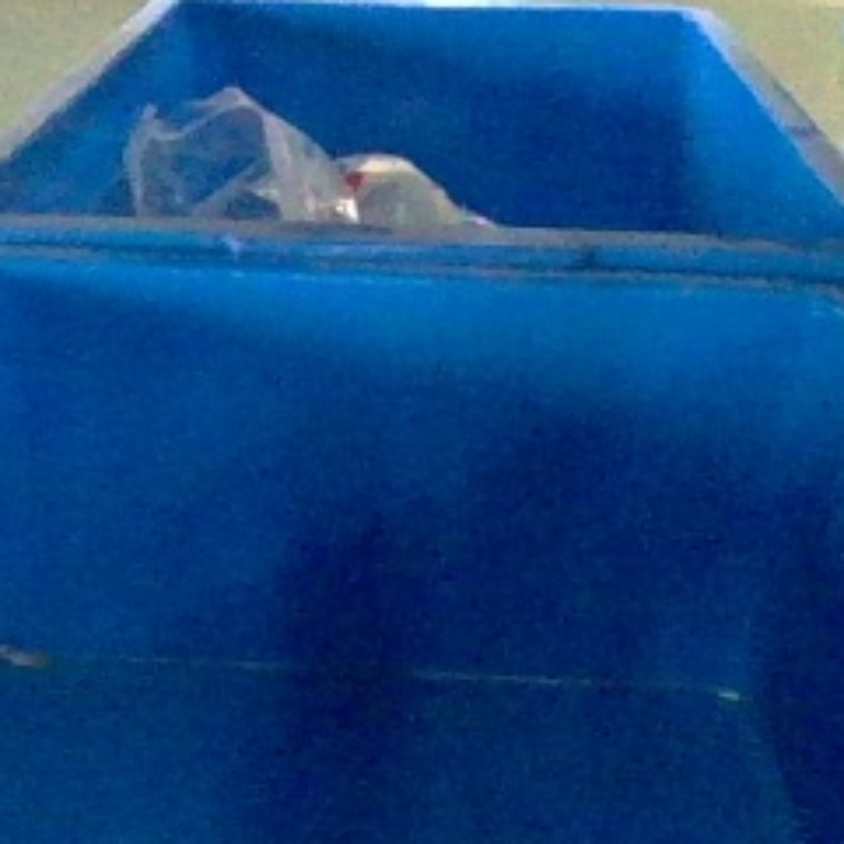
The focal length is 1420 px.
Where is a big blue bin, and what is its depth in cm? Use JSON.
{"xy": [709, 173], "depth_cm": 79.6}
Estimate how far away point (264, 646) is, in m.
0.521
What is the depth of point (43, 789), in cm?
46.8
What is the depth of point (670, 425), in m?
0.473
